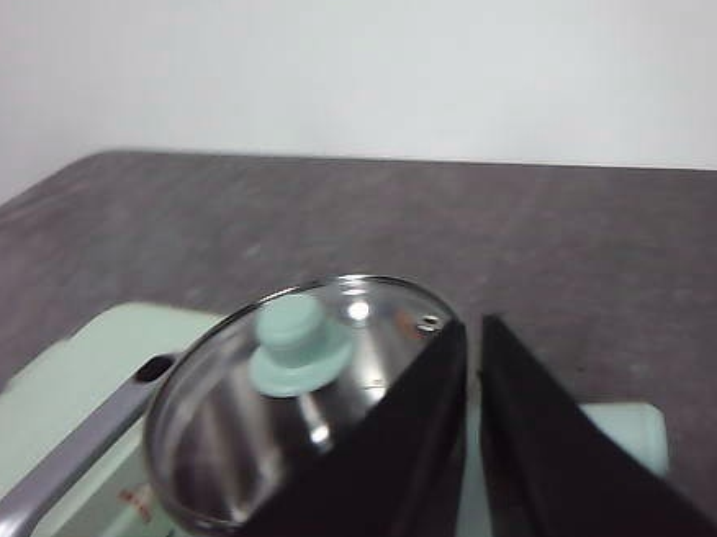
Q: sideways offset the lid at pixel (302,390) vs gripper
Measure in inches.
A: left: 3.0
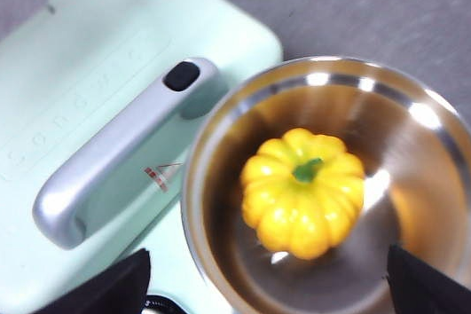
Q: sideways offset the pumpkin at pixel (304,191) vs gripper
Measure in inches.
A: right: 0.8
